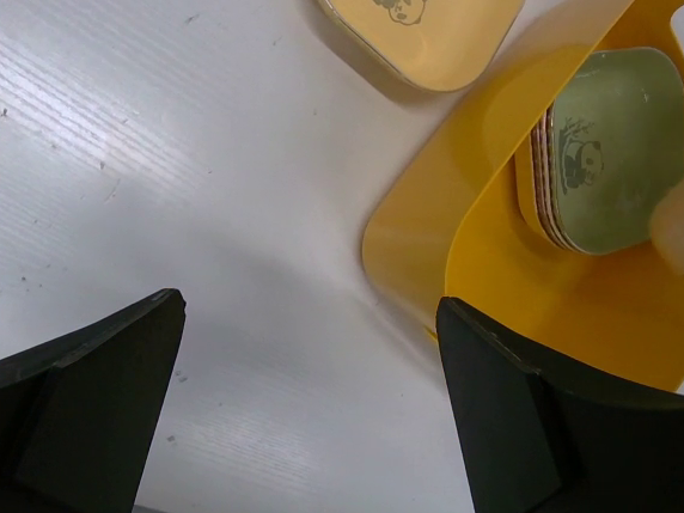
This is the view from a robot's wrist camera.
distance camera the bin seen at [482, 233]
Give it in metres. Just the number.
0.367
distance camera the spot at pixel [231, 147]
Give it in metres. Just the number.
0.279
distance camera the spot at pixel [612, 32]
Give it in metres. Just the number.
0.373
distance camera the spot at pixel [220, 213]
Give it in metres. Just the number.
0.282
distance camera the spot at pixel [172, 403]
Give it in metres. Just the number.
0.286
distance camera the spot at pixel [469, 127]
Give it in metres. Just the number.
0.283
